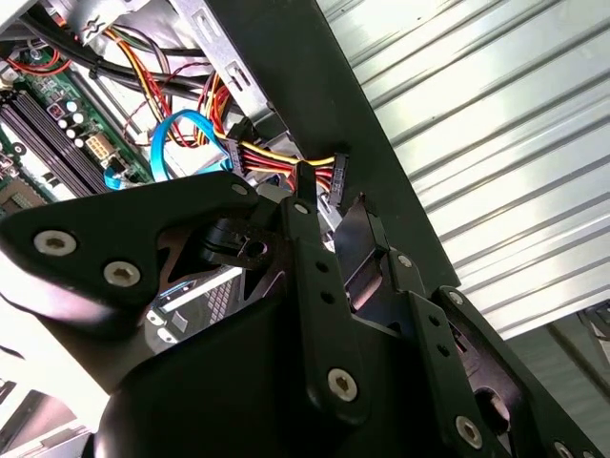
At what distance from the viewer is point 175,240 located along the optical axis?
93 mm

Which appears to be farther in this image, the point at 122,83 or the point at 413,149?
the point at 413,149

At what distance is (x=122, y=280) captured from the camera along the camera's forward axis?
0.068m

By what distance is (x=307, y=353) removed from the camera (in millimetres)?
68

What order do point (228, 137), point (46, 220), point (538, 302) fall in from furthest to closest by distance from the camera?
point (538, 302), point (228, 137), point (46, 220)

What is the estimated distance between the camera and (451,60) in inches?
12.25

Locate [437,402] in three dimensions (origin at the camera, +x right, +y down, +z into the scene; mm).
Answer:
(26, 34, 72)

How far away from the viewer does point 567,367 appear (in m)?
1.444

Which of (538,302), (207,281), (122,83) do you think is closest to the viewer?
(207,281)

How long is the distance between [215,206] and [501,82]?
31.6cm

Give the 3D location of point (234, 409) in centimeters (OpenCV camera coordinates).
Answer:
(-1.1, 3.0, 6.1)

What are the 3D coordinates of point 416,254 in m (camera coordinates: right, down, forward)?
(0.058, 0.014, 0.193)

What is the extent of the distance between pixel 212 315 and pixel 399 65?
0.252 meters

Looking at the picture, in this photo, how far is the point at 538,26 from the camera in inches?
11.79

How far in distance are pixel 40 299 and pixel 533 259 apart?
454 millimetres

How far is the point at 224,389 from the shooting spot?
63 mm

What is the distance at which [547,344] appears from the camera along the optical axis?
1421 millimetres

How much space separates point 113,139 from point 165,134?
17.0 centimetres

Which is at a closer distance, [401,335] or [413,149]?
[401,335]

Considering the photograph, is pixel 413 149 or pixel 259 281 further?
pixel 413 149

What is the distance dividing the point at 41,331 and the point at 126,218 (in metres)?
0.026

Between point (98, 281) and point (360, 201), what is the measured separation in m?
0.102

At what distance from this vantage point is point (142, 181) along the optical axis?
13.36 inches
